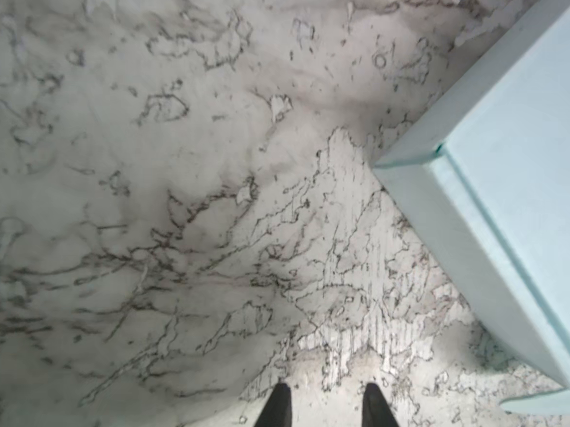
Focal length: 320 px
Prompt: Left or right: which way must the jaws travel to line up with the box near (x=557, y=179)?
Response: Right.

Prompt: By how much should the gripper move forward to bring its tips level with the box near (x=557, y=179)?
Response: 0.042 metres.

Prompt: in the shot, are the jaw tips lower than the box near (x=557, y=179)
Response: Yes.

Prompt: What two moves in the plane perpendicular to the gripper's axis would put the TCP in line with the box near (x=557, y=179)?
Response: Right: 0.080 metres / up: 0.049 metres.

